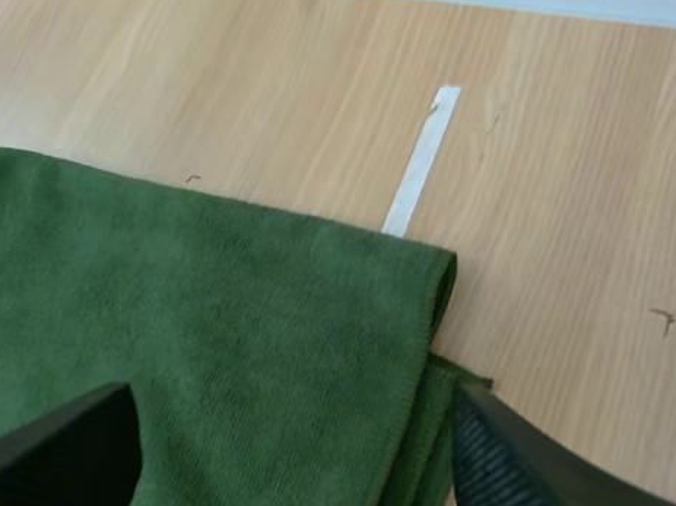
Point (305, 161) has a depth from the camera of 31.7 cm.
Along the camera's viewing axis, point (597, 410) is 22.8 cm out.
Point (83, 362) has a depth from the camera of 29.5 cm.
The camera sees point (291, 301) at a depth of 27.3 cm.
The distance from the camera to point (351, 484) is 23.0 cm.
